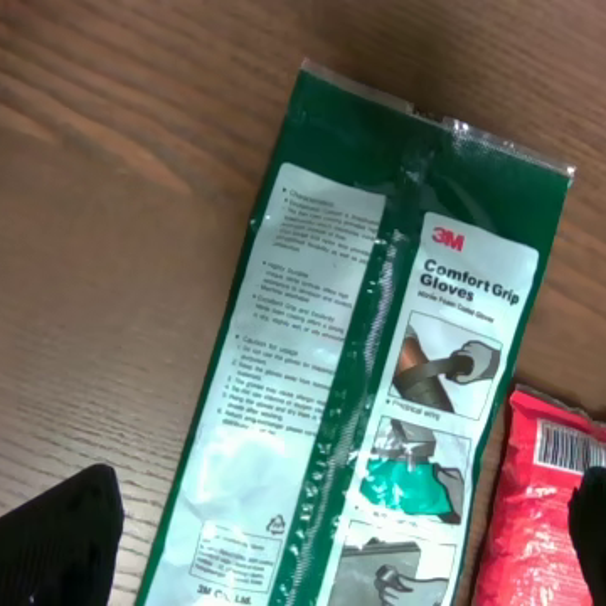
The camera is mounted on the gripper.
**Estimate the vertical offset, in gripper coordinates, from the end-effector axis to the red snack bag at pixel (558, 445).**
0.092 m down

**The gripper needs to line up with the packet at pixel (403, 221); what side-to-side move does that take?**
0.028 m to the right

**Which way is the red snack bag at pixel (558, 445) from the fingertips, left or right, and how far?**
0.097 m to the right

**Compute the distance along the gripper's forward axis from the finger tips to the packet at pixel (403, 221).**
approximately 0.170 m

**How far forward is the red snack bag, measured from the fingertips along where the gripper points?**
approximately 0.121 m

